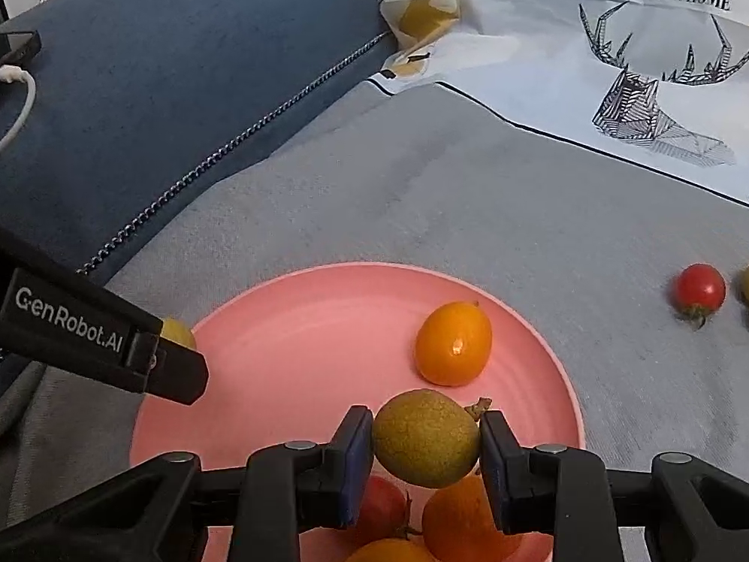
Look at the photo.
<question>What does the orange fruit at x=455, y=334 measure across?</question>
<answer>~3.5 cm</answer>
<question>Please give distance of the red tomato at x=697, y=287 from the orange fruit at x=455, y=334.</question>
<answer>~14.7 cm</answer>
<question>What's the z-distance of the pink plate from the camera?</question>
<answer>~28.0 cm</answer>
